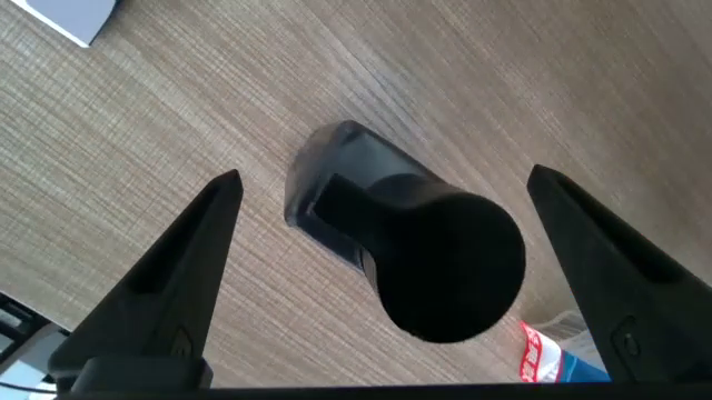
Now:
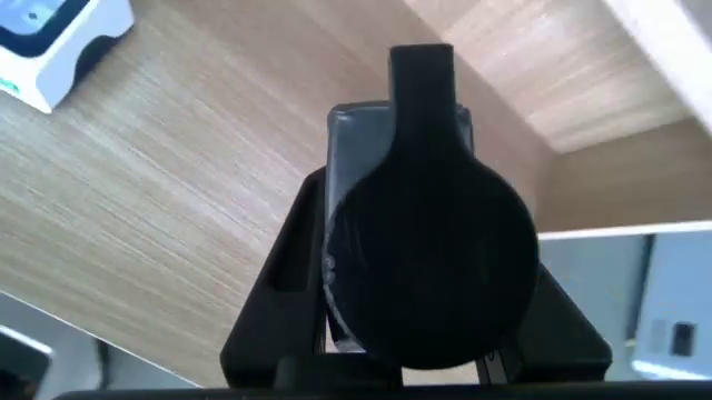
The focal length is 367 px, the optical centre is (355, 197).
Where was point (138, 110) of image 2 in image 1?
[221, 35]
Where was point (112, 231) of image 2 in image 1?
hidden
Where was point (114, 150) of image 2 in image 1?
[180, 107]
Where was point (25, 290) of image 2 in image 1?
[61, 313]
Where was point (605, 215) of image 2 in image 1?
out of view
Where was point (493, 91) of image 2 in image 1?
out of view
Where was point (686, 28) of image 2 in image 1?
out of view
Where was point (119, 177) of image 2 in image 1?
[187, 154]
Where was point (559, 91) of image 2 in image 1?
out of view
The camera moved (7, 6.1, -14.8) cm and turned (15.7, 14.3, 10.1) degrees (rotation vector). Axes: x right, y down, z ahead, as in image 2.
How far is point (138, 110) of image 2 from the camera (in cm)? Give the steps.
In image 1: (221, 35)
Lens distortion: small
Without the rotation = (221, 35) rotated by (-15.7, -14.3, -10.1) degrees = (99, 166)
Shift in y = 166 - 110 = 56 px
Pixels from centre = 166 - 197 = -31 px
Depth = (focal length · move down - pixels from centre · move ahead) / shift = (367 · 6.1 - (-31) · (-14.8)) / 56 = (2238.7 - 458.8) / 56 = 1779.9 / 56 = 31.8 cm
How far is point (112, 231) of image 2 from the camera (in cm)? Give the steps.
In image 1: hidden, so can't triangulate
Depth ≈ 29.6 cm
